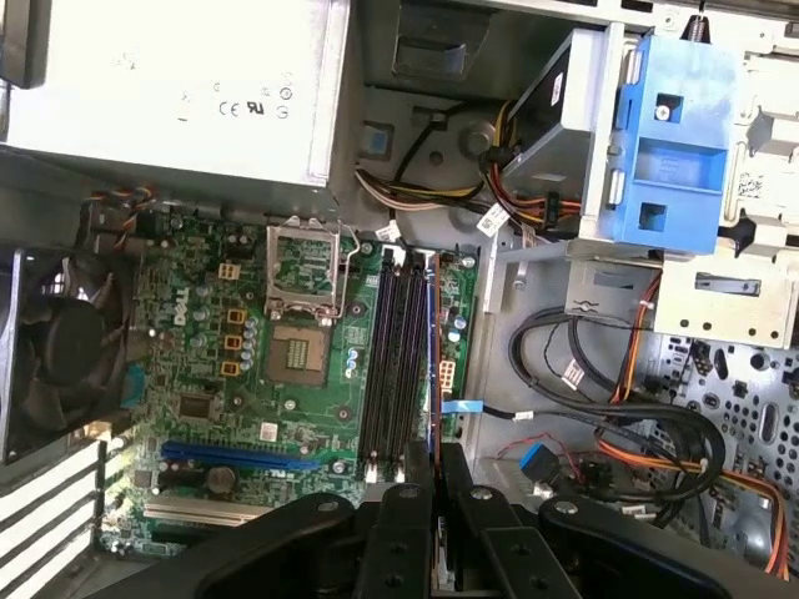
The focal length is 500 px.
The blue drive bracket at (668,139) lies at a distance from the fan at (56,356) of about 286 mm.
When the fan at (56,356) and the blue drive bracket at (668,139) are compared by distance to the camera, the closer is the blue drive bracket.
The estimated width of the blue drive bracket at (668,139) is 44 mm.
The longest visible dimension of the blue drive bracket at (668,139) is 81 mm.
